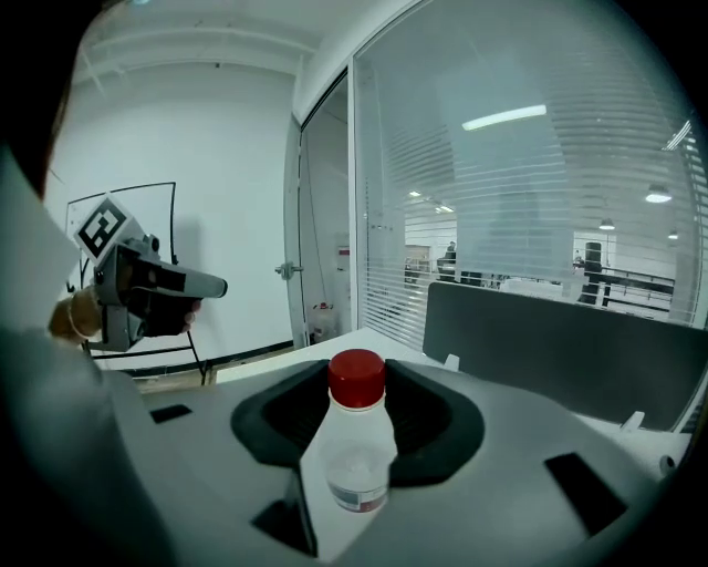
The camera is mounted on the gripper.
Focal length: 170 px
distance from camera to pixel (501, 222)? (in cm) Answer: 34.1 centimetres
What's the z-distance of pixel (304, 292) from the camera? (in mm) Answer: 1994 millimetres
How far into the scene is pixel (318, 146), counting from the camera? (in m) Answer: 1.825 metres
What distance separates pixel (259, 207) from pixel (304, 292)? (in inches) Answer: 42.8 inches
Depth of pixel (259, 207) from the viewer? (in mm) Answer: 1500 millimetres
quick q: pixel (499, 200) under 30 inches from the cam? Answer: Yes
